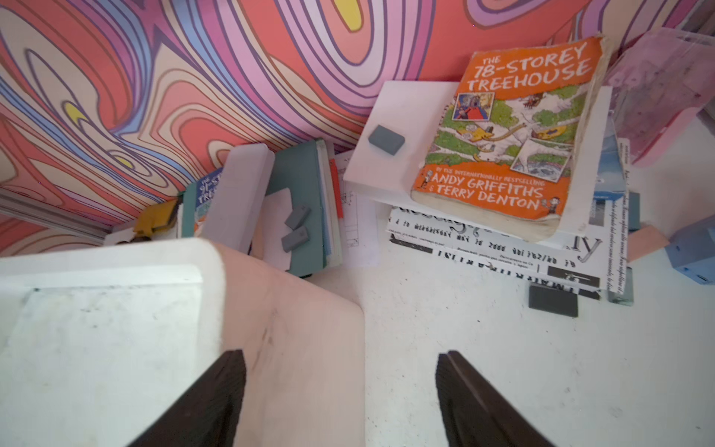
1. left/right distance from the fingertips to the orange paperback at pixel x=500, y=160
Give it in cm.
Right by 15.3 cm
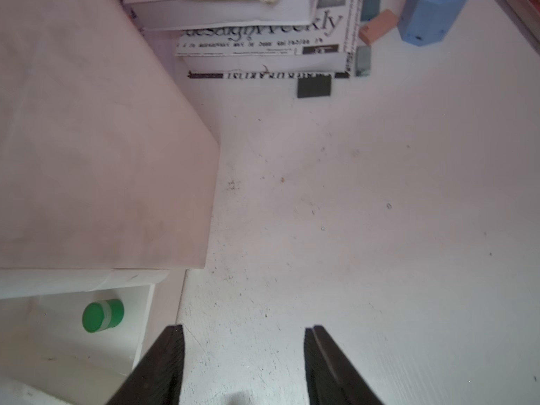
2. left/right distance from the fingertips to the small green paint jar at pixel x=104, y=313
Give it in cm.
Left by 18.2 cm
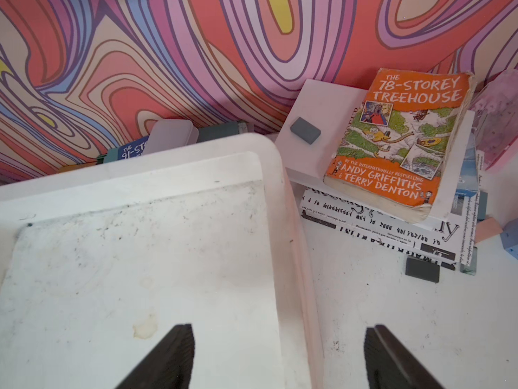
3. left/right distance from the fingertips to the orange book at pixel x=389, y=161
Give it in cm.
Right by 13.5 cm
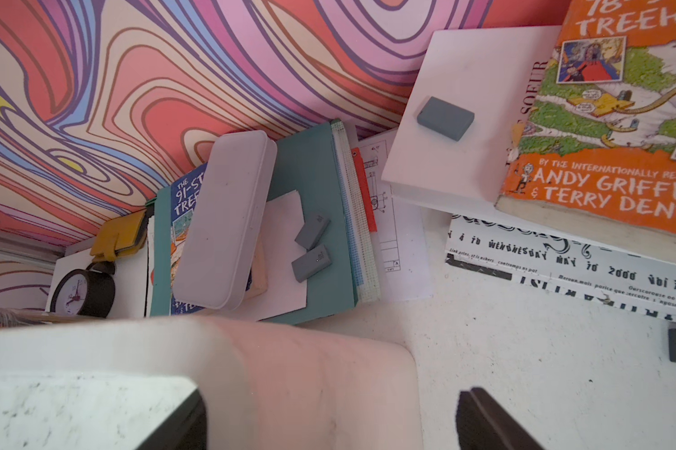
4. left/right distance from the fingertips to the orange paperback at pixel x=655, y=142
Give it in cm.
Right by 19.2 cm
